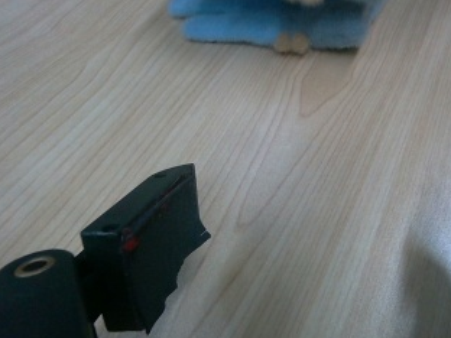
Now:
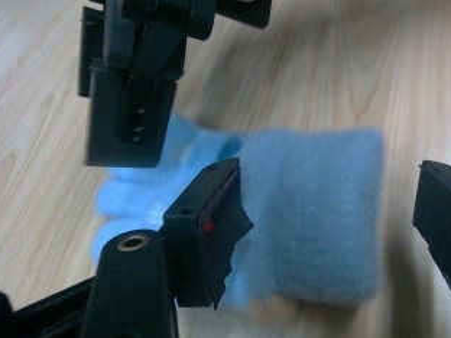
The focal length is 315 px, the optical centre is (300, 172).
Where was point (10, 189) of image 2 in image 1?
out of view
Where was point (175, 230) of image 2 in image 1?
on the gripper
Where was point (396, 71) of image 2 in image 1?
out of view
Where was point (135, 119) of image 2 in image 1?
moved
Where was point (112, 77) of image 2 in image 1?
moved
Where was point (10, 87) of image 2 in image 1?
out of view
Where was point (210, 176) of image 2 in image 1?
on the gripper
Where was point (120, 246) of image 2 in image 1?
on the gripper
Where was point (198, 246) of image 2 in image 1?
on the gripper
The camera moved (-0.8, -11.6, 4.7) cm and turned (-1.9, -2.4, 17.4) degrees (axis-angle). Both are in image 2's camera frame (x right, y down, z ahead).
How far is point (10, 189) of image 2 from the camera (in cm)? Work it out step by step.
In image 1: out of view, so can't triangulate
Depth: about 18.9 cm
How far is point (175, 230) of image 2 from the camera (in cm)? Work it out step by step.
In image 1: it moves with the camera, so can't triangulate
Depth: about 6.6 cm
